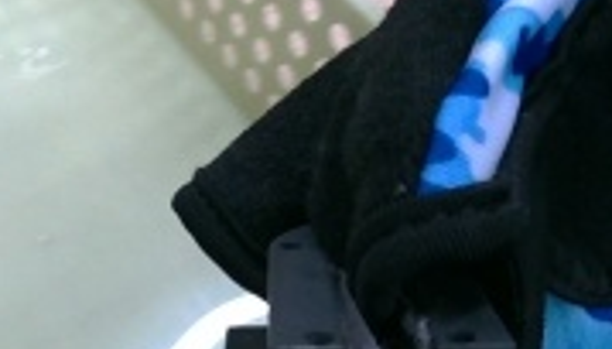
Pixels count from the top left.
* **the point at (309, 135) range from camera (millimeters):** 102
* **distance from camera to the point at (59, 5) (millimeters):** 319
* **the point at (25, 63) behind the point at (90, 275) (depth) (millimeters):** 50
* **depth of the point at (121, 217) (millimeters):** 263
